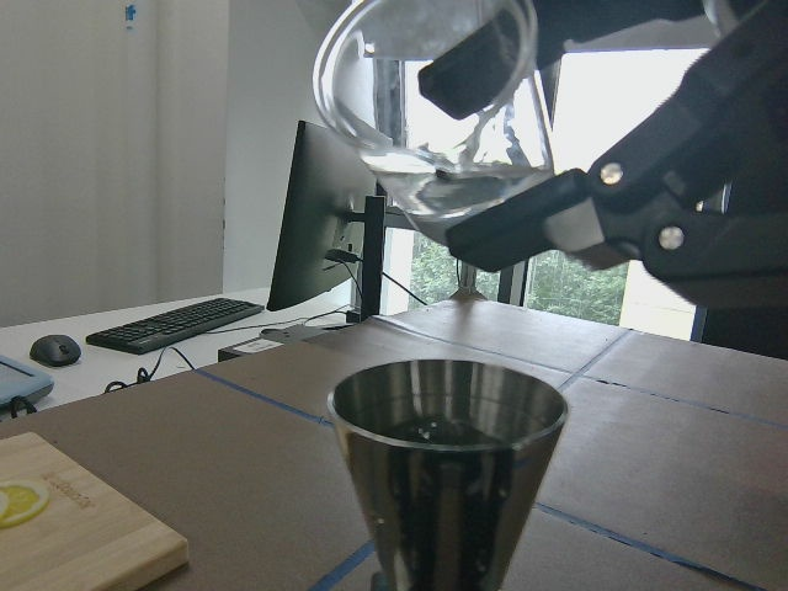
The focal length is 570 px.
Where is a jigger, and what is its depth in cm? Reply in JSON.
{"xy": [446, 473], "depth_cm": 9.8}
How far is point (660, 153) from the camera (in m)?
0.11
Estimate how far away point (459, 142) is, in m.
0.14
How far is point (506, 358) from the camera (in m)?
0.93
